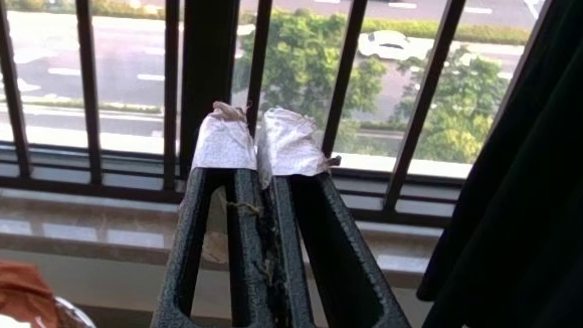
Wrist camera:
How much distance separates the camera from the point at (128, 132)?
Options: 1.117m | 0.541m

1.117m

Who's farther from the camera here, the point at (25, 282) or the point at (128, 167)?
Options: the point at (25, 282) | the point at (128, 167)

the point at (128, 167)

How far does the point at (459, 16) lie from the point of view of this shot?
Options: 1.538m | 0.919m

0.919m

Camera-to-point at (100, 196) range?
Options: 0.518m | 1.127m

1.127m

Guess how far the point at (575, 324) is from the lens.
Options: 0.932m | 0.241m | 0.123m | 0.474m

0.474m

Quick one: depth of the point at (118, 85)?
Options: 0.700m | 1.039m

1.039m

